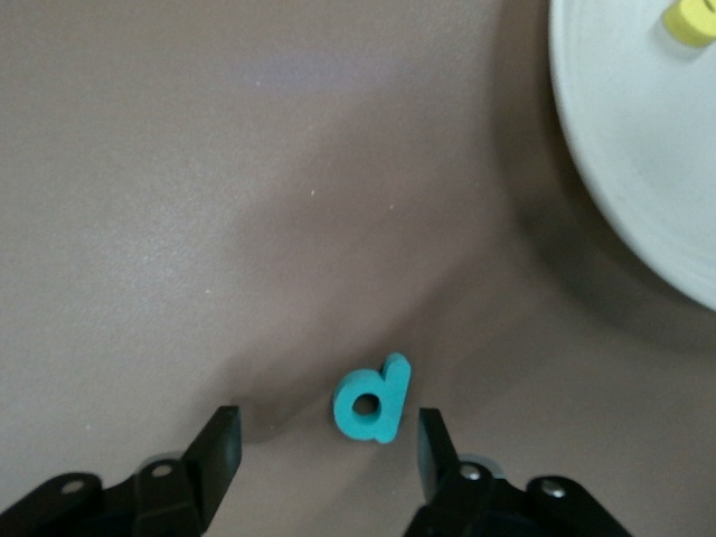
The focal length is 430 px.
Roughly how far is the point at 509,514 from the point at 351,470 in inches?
2.95

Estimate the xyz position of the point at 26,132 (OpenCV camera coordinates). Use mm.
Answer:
(-113, -47, 145)

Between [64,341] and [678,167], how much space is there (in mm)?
227

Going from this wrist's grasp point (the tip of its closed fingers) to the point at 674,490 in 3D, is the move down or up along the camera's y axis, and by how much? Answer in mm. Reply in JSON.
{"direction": "down", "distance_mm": 28}

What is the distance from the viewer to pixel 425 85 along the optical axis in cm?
14.9

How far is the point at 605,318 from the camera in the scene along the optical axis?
0.161m

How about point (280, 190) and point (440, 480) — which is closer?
point (440, 480)

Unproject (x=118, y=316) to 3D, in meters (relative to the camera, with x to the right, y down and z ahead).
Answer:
(-0.087, 0.016, 0.153)

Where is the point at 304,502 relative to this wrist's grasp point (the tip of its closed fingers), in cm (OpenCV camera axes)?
(-1.1, 2.9, 0.1)

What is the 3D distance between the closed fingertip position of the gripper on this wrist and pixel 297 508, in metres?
0.034

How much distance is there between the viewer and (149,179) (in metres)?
0.149

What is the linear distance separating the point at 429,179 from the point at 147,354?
0.390ft

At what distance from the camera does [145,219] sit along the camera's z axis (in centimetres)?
15.0

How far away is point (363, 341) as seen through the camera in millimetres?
159

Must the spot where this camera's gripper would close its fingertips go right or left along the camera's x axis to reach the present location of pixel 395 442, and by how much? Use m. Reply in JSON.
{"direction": "right", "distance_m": 0.024}

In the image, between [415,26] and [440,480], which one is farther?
[415,26]

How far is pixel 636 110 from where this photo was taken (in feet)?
0.485

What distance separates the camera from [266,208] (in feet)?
0.498

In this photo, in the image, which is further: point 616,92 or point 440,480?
point 616,92

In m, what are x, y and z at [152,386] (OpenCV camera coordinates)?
(-0.076, 0.042, 0.157)

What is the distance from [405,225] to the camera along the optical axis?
0.507 ft

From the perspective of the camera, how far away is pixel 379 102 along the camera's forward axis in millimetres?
149

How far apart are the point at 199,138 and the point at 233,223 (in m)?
0.031

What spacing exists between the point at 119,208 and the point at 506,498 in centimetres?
15.0

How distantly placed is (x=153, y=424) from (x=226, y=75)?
127 millimetres
